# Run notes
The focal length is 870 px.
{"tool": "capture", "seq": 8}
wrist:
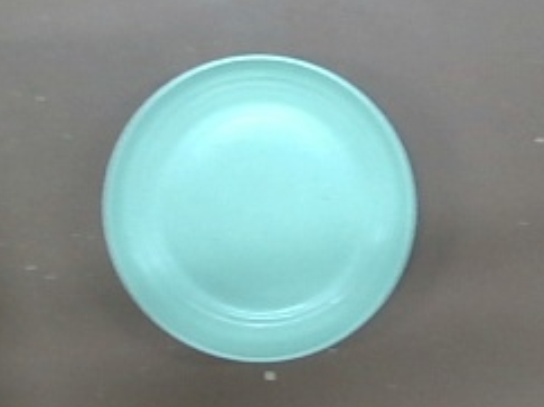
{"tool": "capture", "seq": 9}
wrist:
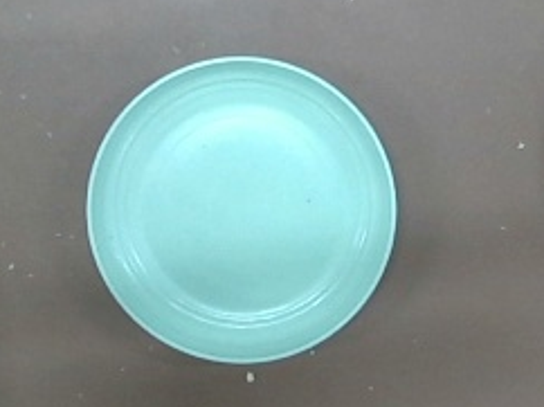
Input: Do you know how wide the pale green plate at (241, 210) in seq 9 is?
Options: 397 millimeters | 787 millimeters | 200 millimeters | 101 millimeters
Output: 200 millimeters
